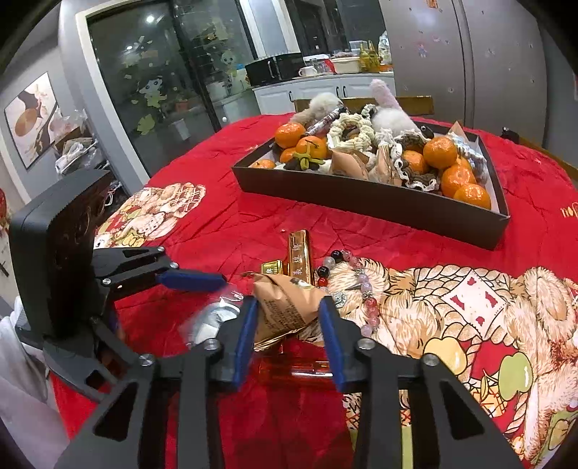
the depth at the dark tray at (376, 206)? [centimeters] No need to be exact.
About 19 centimeters.
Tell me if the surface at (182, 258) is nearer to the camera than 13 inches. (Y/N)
Y.
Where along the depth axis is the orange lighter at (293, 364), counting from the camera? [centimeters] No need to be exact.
About 12 centimeters.
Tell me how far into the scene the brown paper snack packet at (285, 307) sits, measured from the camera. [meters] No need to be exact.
About 0.12 meters.
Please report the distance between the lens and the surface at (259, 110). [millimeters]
About 1906 millimeters.
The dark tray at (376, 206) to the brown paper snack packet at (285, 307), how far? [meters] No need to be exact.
About 0.13 meters.
